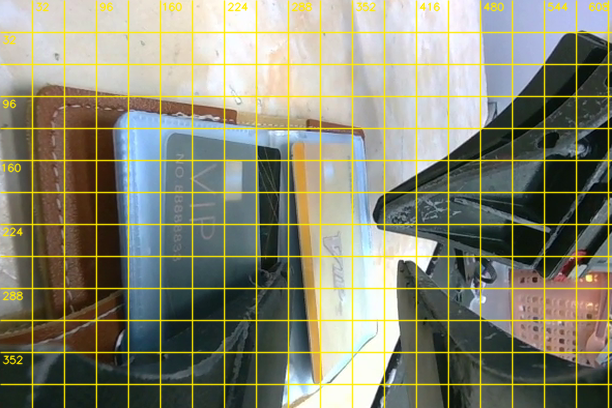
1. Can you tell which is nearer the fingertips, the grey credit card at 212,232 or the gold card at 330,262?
Looks like the gold card.
